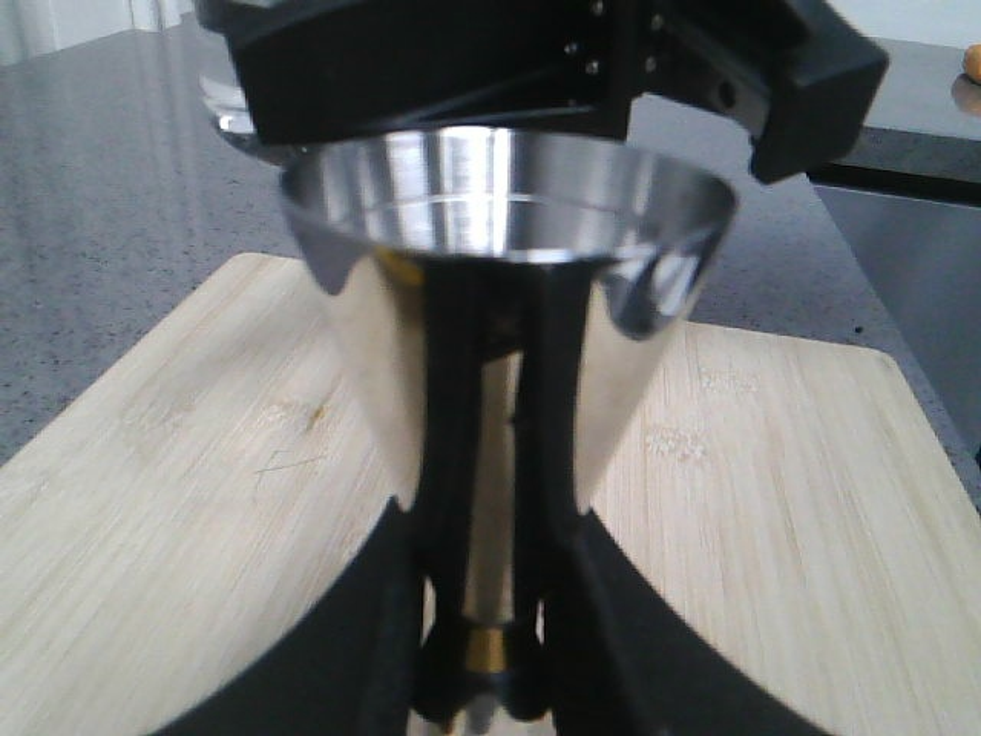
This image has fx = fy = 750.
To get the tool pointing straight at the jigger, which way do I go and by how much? right: 0.001 m and up: 0.055 m
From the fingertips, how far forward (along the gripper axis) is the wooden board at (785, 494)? roughly 0.100 m
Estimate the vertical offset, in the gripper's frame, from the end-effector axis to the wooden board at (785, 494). down: 0.053 m
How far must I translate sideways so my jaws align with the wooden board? right: 0.091 m
